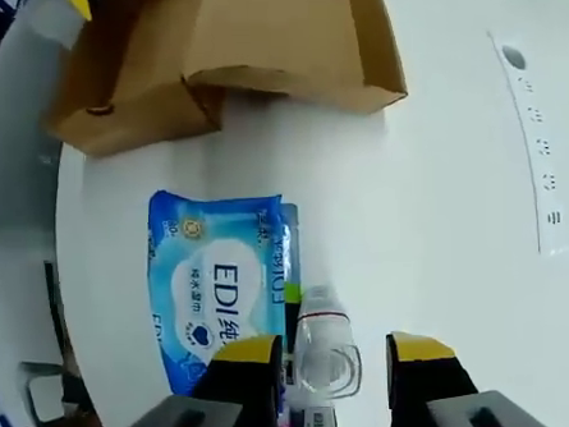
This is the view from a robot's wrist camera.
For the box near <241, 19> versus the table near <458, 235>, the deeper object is the table.
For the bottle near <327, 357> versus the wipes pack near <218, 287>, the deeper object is the wipes pack.
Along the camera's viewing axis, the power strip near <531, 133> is 19.9 cm out.
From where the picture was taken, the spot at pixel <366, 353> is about 20.3 cm away.
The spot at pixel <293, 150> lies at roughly 22.6 cm from the camera.
